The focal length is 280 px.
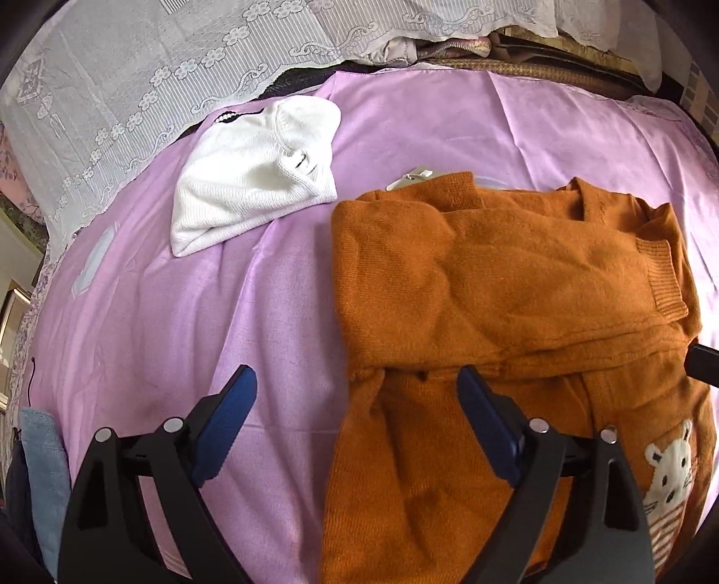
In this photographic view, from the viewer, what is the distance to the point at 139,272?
245 mm

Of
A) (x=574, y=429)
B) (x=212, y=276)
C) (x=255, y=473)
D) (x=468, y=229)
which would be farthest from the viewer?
(x=212, y=276)

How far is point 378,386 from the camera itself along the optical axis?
0.432ft

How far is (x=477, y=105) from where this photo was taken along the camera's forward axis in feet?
0.88

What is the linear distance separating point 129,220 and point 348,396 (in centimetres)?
42.7

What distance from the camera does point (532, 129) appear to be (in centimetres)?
23.9

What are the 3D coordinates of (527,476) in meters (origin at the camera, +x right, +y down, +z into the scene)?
(0.043, 0.045, 0.048)

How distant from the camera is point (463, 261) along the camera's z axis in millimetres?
162

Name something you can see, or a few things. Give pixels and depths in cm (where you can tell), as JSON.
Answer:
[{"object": "orange knitted sweater", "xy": [493, 279], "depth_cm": 14.8}, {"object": "purple sheet", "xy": [180, 314], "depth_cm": 20.0}, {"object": "blue towel", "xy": [43, 471]}, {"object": "folded white garment", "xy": [255, 179], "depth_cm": 22.4}, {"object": "paper tag", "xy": [416, 175]}]

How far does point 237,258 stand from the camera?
22.7 cm

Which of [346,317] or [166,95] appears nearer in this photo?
[346,317]

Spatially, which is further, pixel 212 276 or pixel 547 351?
pixel 212 276

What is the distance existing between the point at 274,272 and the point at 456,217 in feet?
0.46

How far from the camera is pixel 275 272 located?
0.665 ft

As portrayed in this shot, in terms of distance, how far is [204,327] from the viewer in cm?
19.3

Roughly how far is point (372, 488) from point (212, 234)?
0.793ft

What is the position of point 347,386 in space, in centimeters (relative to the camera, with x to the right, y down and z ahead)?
(-0.5, 5.1, 14.9)

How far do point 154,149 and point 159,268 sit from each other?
16.49 inches
